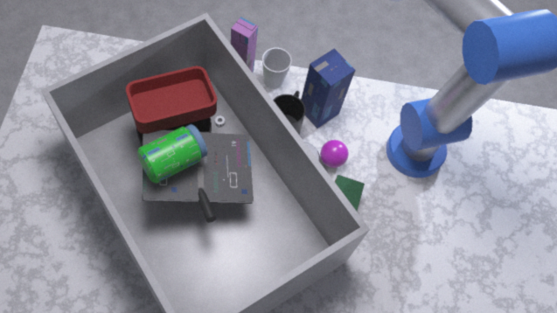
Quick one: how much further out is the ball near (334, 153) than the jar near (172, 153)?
The ball near (334, 153) is farther by 0.20 metres.
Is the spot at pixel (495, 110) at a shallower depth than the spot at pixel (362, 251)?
nope
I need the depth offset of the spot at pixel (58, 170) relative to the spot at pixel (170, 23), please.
Close to -1.00 metres.
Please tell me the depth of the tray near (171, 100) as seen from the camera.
Its depth is about 1.29 metres.
